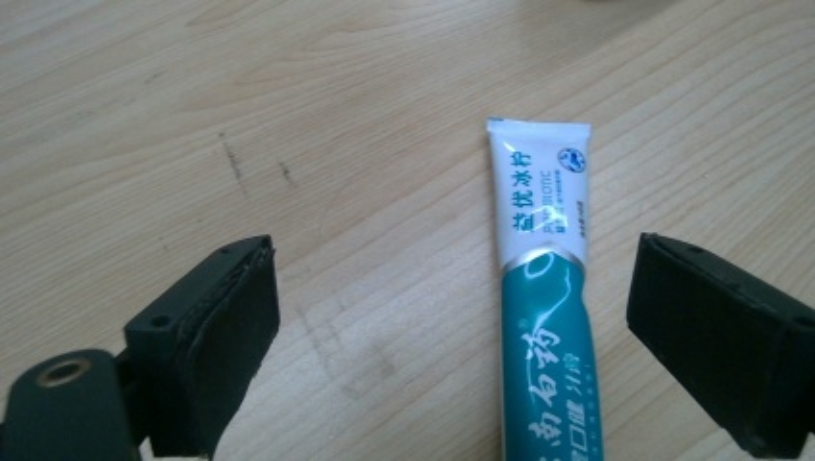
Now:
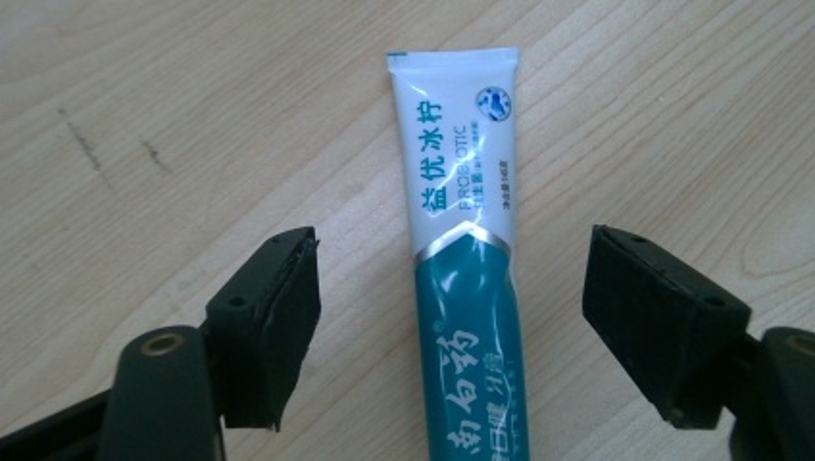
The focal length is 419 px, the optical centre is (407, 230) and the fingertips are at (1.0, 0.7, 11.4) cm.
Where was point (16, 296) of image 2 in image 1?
[143, 270]
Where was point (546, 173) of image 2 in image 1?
[612, 223]
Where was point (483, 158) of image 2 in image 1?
[564, 196]
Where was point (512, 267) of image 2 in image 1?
[586, 288]
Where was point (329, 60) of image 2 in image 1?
[438, 121]
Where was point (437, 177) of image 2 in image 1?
[526, 206]
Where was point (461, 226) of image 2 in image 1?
[545, 245]
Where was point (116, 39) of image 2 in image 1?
[276, 91]
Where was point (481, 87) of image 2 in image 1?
[562, 147]
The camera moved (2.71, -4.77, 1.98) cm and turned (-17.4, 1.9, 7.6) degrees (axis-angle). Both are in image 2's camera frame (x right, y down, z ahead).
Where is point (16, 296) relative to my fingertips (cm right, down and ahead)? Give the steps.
Match in image 1: (143, 270)
Lens distortion: small
Corrected for the turn = (143, 270) rotated by (17.4, -1.9, -7.6) degrees = (121, 178)
Parallax in y = 178 - 296 = -118 px
Pixels from centre = 178 - 230 = -52 px
Depth = (focal length * move down - pixels from centre * move ahead) / parallax = (419 * (-4.77) - (-52) * 1.98) / (-118) = (-1998.63 - (-102.96)) / (-118) = -1895.67 / (-118) = 16.1 cm
Right of the camera ~ -15.2 cm
Down from the camera ~ 2.6 cm
Offset = (right, down, depth) - fingertips = (-15.2, 2.6, 16.1) - (1.0, 0.7, 11.4) = (-16.2, 1.9, 4.7) cm
If I closed now, would that point be between the fingertips? no
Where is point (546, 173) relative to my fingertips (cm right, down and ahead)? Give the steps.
Match in image 1: (612, 223)
Lens distortion: small
Corrected for the turn = (612, 223) rotated by (17.4, -1.9, -7.6) degrees = (596, 64)
Parallax in y = 64 - 173 = -109 px
Pixels from centre = 64 - 230 = -166 px
Depth = (focal length * move down - pixels from centre * move ahead) / parallax = (419 * (-4.77) - (-166) * 1.98) / (-109) = (-1998.63 - (-328.68)) / (-109) = -1669.95 / (-109) = 15.3 cm
Right of the camera = (x - centre x) * depth / focal length = (546 - 407) * 15.3 / 419 = 5.1 cm
Down from the camera = (y - centre y) * depth / focal length = (173 - 230) * 15.3 / 419 = -2.1 cm
Offset = (right, down, depth) - fingertips = (5.1, -2.1, 15.3) - (1.0, 0.7, 11.4) = (4.1, -2.8, 3.9) cm
If I closed now, would that point be between the fingertips? no
